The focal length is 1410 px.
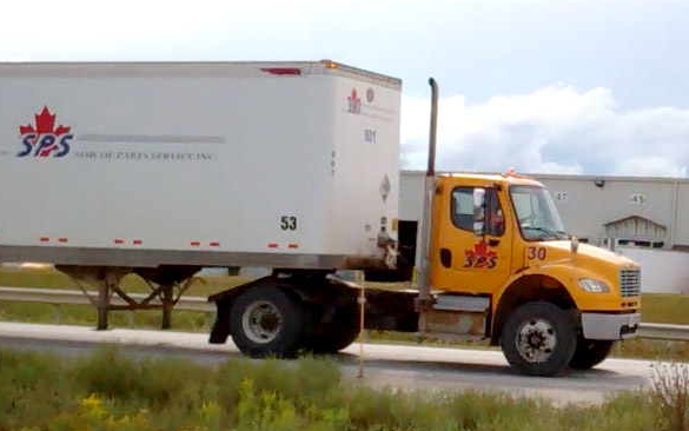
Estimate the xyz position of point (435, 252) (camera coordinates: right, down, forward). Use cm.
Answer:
(120, 49, 1870)

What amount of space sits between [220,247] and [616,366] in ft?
19.2

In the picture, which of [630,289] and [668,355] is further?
[668,355]

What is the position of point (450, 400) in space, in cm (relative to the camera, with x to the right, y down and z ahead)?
(95, 166, 1265)

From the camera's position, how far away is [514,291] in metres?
18.3

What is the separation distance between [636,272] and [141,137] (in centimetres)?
687

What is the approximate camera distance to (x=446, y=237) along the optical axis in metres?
18.6

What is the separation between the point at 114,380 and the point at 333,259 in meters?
5.49

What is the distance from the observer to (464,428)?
11.8m

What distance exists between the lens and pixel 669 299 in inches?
1355

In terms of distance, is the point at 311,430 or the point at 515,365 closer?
the point at 311,430

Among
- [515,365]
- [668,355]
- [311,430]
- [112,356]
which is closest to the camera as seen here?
[311,430]

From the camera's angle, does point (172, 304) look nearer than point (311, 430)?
No

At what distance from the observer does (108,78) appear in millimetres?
19426

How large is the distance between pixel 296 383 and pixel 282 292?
5814mm

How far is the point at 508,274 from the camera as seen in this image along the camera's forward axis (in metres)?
18.3

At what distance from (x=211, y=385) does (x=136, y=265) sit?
660cm

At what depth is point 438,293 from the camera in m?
18.7

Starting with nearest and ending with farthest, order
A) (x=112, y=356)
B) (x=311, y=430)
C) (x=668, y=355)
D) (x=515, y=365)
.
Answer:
1. (x=311, y=430)
2. (x=112, y=356)
3. (x=515, y=365)
4. (x=668, y=355)

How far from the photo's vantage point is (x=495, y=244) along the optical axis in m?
18.3

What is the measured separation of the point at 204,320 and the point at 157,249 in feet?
28.6

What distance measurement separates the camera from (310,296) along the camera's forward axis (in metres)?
19.0

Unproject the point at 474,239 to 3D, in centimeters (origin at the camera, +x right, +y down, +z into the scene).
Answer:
(169, 32, 1846)
